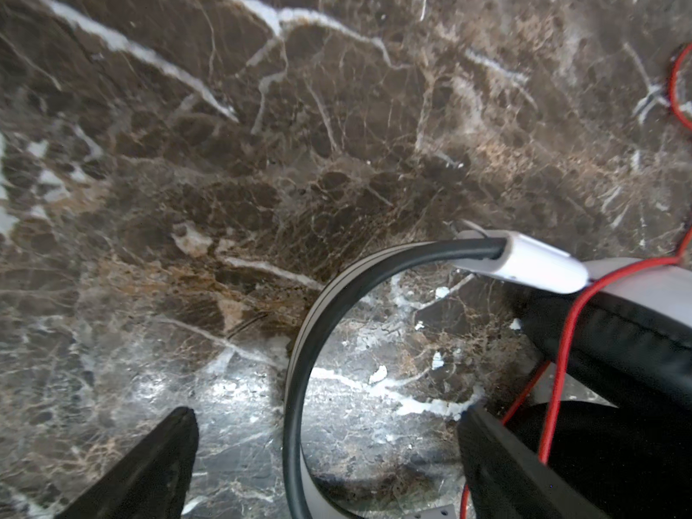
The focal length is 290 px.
Quick check: how far is the spot at pixel column 402, row 460 from the spot at pixel column 345, row 198 (centimeters)?
Answer:
14.9
Quick check: how far is the spot at pixel column 158, row 54 from the spot at pixel column 573, row 245 (centimeters)?
Answer:
26.4
Quick check: how far is the spot at pixel column 291, row 259 from the spot at pixel column 614, row 134 (centimeters)?
Answer:
24.1
Which sits further from the lens, the spot at pixel column 614, row 134 or the spot at pixel column 345, row 198?
Answer:
spot at pixel column 614, row 134
The spot at pixel column 198, row 486 is how far from the camera (centimeters)?
Answer:
13.7
